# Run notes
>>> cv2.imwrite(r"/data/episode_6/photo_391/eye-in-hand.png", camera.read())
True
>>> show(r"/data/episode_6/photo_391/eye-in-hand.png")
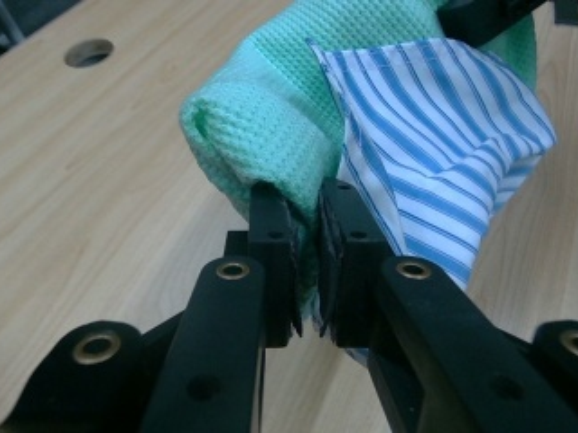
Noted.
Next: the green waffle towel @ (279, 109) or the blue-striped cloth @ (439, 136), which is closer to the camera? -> the green waffle towel
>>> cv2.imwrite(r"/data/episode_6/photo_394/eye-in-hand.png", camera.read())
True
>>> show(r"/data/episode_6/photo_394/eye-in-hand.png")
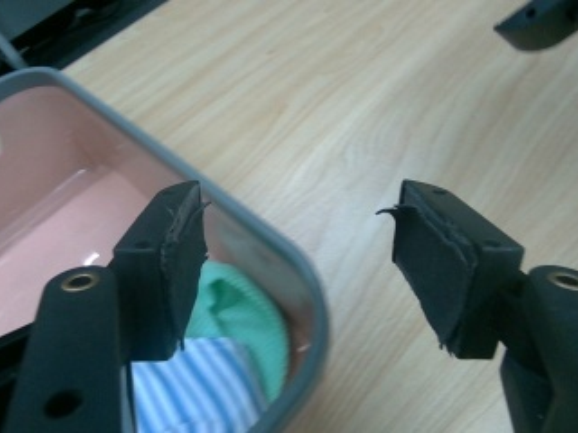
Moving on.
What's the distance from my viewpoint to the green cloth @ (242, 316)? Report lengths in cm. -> approximately 20.8 cm
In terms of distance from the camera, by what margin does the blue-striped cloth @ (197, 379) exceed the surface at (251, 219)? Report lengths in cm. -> approximately 2.9 cm
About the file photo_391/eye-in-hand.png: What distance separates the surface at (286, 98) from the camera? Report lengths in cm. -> approximately 12.6 cm
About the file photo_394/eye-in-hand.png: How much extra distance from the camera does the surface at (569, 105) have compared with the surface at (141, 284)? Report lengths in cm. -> approximately 19.1 cm
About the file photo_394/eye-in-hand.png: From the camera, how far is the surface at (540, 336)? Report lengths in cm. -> approximately 6.5 cm
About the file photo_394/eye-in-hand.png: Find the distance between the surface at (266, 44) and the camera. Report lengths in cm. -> approximately 36.7 cm
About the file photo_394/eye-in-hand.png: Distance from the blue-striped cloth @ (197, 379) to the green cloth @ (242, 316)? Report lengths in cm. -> approximately 4.0 cm
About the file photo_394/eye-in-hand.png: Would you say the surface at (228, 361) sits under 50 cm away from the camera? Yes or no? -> yes
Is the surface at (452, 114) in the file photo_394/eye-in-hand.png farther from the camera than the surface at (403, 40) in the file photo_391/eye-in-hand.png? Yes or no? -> yes
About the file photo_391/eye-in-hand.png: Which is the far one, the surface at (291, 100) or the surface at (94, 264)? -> the surface at (94, 264)
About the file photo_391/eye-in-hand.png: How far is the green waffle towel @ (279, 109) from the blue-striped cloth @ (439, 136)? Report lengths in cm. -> approximately 6.1 cm
